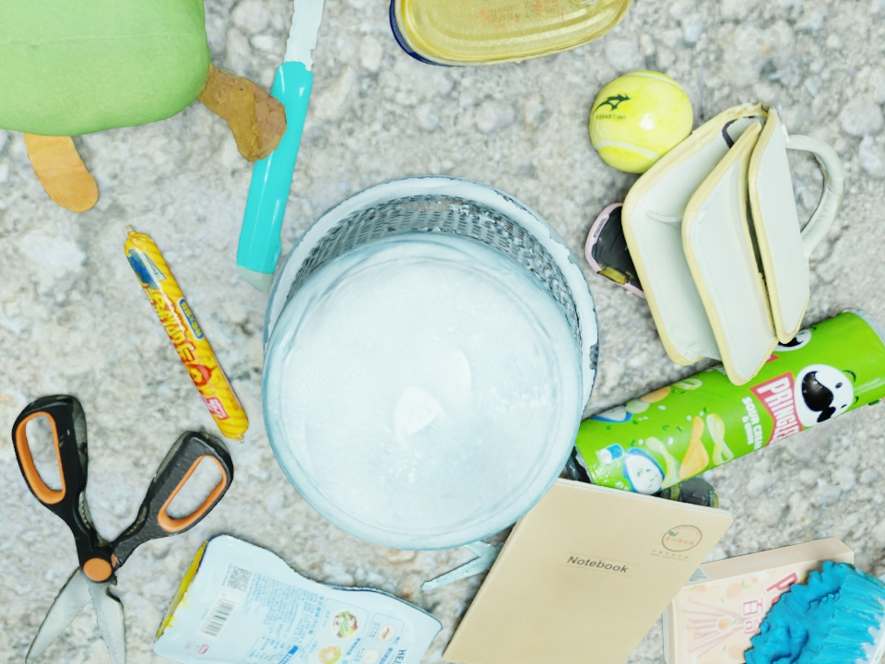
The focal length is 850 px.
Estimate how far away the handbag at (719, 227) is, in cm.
56.1
